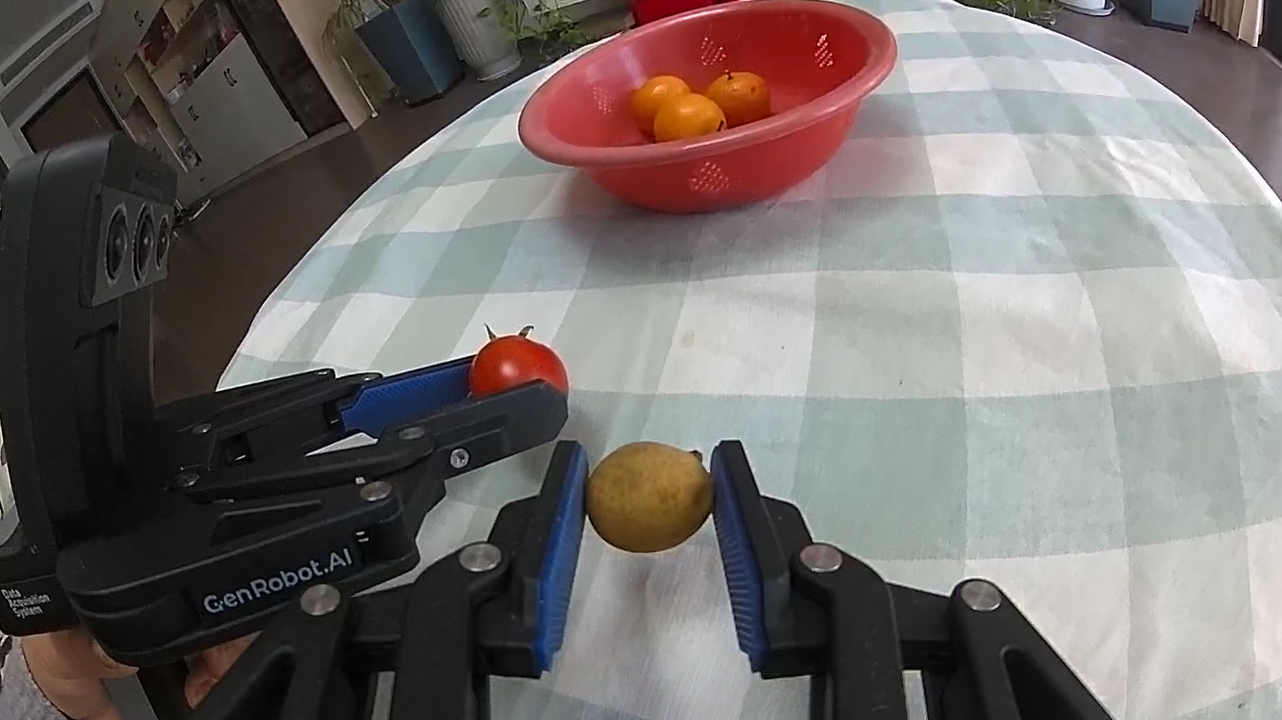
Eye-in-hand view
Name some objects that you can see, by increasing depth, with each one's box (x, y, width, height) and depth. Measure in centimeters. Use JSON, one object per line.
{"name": "orange fruit", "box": [653, 93, 74, 48], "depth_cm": 26.0}
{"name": "orange fruit", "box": [704, 71, 67, 56], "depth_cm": 27.5}
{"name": "orange fruit", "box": [630, 75, 62, 62], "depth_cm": 29.9}

